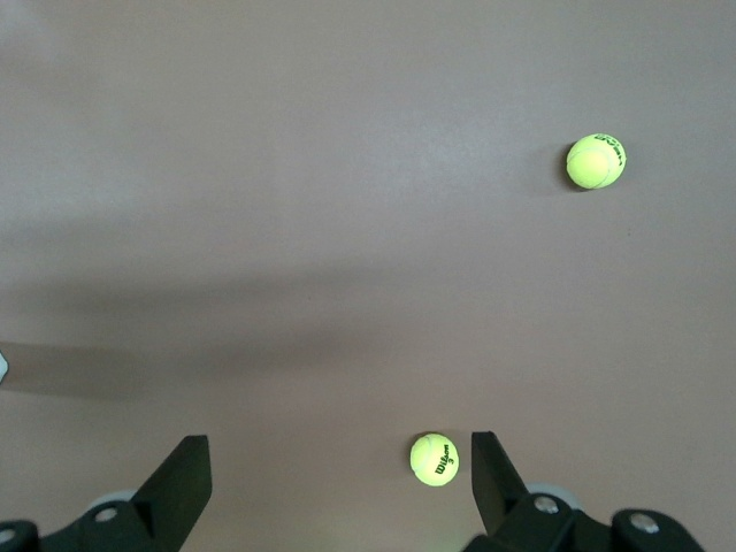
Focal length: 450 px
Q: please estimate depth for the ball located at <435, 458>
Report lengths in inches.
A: 23.6 inches
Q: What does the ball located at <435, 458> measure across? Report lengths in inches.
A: 2.7 inches
